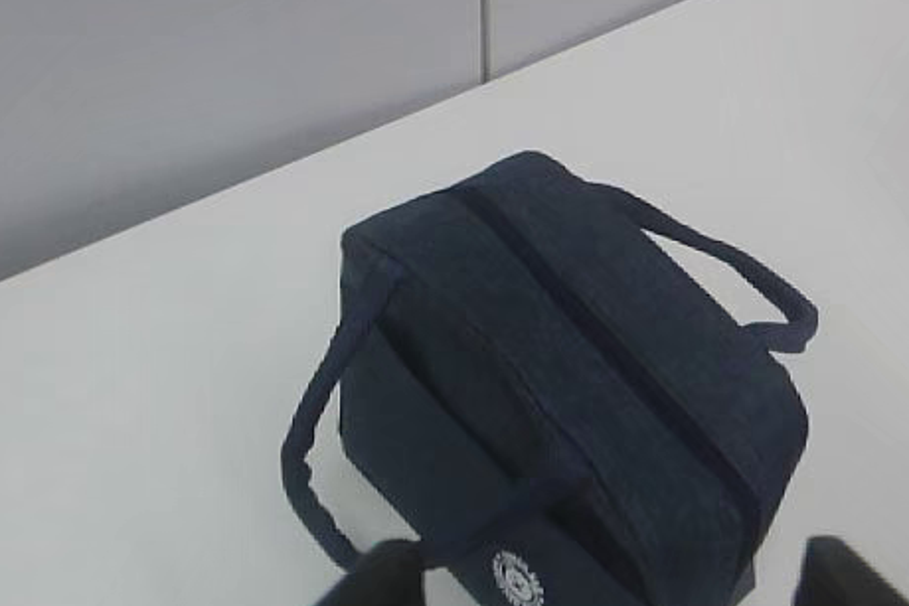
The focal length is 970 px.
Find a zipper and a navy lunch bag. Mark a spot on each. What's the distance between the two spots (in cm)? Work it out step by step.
Zipper: pixel (477, 204), depth ≈ 43.4 cm
Navy lunch bag: pixel (581, 437), depth ≈ 37.3 cm
Difference in the image plane ≈ 11.0 cm
Depth difference = 43.4 − 37.3 = 6.1 cm
Distance = √(difference in the image plane² + depth difference²) = √(11.0² + 6.1²) = 12.6 cm
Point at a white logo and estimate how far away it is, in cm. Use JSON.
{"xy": [520, 585], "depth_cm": 44.7}
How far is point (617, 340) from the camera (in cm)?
38.5
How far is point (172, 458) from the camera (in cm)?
54.3
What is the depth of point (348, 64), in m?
0.67
